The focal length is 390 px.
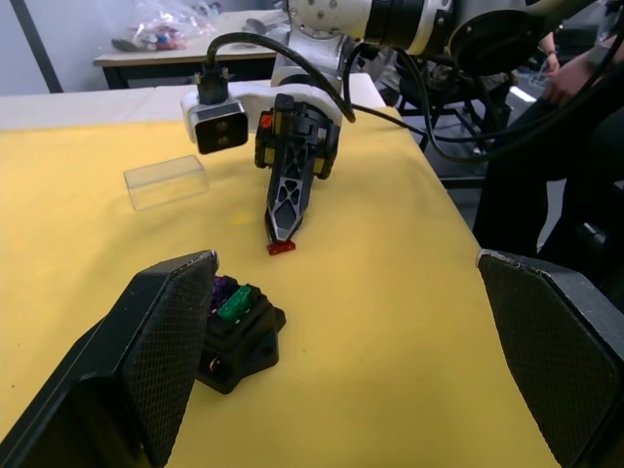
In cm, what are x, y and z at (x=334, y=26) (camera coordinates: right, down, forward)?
(1.6, -15.0, 27.6)

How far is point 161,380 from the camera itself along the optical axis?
6.6cm

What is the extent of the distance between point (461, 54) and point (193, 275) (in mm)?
259

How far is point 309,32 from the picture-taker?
11.03 inches

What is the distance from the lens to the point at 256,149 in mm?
285

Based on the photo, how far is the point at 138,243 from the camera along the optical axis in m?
0.26

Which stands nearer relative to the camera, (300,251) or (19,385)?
(19,385)

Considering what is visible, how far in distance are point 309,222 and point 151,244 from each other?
0.11 metres

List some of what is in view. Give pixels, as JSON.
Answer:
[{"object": "clear cover", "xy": [165, 181]}]

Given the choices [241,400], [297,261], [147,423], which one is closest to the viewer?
[147,423]

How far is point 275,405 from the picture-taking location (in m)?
0.16

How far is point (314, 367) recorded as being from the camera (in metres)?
0.17

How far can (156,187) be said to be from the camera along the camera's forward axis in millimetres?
303

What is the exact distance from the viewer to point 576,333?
2.51 inches

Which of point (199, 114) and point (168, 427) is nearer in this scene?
point (168, 427)

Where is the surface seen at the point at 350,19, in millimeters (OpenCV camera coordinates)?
(27, -153, 272)

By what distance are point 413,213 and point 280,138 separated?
105 millimetres

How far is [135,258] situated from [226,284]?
11.1cm
